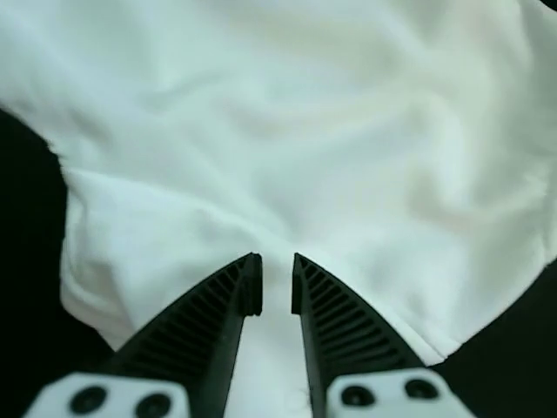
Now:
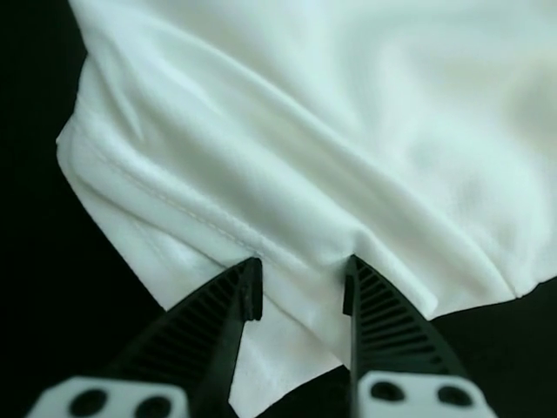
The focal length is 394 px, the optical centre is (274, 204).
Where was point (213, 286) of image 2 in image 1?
on the gripper
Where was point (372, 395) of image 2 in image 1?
on the gripper
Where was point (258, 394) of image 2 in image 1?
out of view
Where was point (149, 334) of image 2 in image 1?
on the gripper
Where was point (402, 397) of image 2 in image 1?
on the gripper
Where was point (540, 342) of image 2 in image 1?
[494, 382]
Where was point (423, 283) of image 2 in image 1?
hidden
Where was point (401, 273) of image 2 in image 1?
hidden
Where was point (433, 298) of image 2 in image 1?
hidden
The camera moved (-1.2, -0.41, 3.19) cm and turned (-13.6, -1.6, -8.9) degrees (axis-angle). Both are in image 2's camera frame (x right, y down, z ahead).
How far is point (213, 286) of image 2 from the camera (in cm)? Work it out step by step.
Match in image 1: it moves with the camera, so can't triangulate
Depth by eye ≈ 11.9 cm
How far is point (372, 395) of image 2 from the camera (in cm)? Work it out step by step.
Match in image 1: it moves with the camera, so can't triangulate
Depth by eye ≈ 7.9 cm
